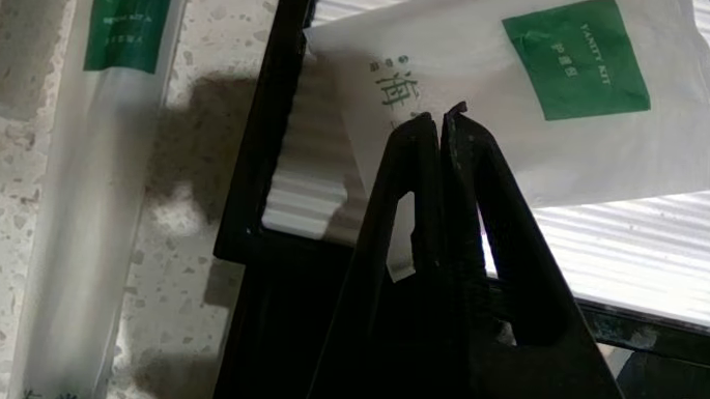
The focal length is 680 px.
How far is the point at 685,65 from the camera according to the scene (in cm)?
15.7

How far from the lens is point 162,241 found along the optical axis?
0.23 meters

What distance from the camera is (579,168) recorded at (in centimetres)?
15.3

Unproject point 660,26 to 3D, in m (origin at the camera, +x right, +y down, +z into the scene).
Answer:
(0.074, -0.042, 0.157)

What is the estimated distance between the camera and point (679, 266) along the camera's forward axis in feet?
0.53

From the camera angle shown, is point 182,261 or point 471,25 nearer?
point 471,25

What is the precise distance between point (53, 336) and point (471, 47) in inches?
5.88

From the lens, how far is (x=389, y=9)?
0.550ft

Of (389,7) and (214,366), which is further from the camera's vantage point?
(214,366)

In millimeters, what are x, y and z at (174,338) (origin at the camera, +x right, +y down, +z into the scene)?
(-59, 46, 225)

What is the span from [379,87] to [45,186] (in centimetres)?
13.1

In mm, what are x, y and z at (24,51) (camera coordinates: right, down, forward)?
(-107, -48, 218)

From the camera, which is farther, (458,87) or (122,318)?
(122,318)

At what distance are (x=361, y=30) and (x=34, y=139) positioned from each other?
0.14 meters

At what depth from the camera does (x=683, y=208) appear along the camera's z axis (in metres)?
0.16

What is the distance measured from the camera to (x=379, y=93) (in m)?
0.16

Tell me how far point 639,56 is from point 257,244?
0.10 m

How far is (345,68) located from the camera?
0.535 ft

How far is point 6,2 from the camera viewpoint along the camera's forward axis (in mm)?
203

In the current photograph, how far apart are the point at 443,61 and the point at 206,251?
4.45 inches

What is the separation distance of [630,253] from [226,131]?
0.14 metres
